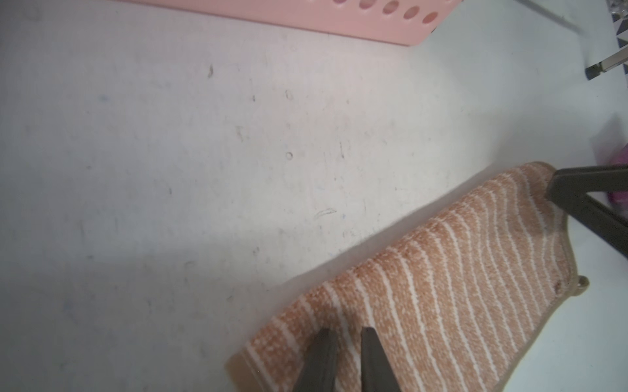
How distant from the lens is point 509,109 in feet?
0.673

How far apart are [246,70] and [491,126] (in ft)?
0.660

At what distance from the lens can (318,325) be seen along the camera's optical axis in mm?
92

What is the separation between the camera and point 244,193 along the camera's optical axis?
100mm

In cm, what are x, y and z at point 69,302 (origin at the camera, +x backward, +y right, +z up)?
(-7.3, -8.4, -3.2)

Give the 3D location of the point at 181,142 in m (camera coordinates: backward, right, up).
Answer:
(-0.093, -0.058, 0.022)

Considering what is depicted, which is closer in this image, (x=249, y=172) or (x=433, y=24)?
(x=249, y=172)

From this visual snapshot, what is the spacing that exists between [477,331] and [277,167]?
0.151m

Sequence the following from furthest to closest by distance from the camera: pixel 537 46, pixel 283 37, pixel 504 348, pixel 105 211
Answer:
pixel 537 46 > pixel 504 348 > pixel 283 37 > pixel 105 211

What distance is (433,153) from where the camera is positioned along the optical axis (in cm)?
15.6

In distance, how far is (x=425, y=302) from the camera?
0.119 meters

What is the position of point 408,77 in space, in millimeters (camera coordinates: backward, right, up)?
(-157, 63, 82)

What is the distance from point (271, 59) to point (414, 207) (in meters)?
0.116

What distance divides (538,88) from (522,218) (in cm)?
16.4

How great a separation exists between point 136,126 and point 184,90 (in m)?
0.024

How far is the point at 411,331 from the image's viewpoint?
114 millimetres

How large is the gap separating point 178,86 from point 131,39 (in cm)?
2.3

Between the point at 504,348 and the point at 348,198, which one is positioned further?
the point at 504,348

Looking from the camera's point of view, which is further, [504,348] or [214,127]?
[504,348]

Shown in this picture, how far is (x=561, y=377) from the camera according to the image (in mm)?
174

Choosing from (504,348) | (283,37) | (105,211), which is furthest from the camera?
(504,348)

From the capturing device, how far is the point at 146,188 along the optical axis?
0.085 m

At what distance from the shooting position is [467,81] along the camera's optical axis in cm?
18.4
